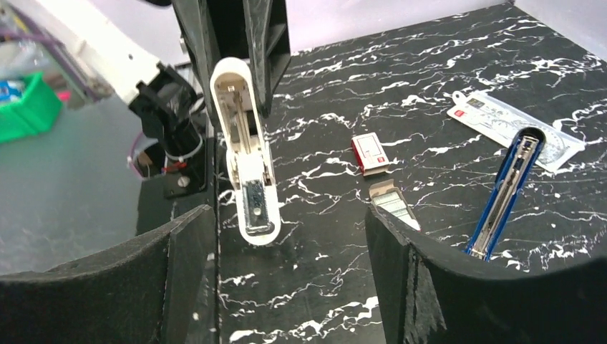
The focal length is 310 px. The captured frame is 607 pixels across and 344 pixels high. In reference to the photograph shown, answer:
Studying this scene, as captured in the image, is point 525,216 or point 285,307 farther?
point 525,216

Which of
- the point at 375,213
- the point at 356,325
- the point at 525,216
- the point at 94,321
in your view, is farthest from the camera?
the point at 525,216

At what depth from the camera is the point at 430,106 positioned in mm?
532

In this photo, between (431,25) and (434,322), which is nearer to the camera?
(434,322)

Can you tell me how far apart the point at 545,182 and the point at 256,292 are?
1.318 ft

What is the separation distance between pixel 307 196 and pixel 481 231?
223 millimetres

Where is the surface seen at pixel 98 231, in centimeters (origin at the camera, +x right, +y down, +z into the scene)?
(-31.2, 8.6, 46.6)

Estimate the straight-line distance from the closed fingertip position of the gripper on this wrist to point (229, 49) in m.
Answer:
0.14

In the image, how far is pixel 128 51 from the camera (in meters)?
0.41

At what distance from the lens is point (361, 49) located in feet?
2.24

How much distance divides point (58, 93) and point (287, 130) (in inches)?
25.24

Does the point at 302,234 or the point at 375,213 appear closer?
the point at 375,213

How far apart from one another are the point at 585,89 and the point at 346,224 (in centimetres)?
46.4

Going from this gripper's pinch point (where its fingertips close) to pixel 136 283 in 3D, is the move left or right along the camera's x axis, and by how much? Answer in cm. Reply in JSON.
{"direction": "left", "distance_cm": 3.6}

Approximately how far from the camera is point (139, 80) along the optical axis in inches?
16.44

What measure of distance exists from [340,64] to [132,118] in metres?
0.45

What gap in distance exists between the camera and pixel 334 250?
391 mm

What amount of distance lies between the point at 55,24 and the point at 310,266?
0.43 m

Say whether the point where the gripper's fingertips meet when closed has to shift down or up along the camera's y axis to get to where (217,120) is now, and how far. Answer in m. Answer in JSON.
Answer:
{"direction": "up", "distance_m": 0.049}

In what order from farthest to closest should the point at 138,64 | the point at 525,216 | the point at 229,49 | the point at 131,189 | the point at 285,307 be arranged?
the point at 131,189
the point at 138,64
the point at 525,216
the point at 285,307
the point at 229,49

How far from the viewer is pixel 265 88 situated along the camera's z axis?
6.94 inches

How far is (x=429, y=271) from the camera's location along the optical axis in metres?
0.08

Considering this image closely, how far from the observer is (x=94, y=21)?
392 millimetres

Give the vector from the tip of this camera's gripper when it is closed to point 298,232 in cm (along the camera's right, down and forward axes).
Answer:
(0.1, 5.9, 26.5)

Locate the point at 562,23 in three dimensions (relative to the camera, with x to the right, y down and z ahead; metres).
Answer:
(0.520, -0.305, 0.617)

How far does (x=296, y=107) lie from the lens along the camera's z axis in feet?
1.92

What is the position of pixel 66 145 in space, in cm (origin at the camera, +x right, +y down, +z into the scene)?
(-48.5, -6.1, 62.6)
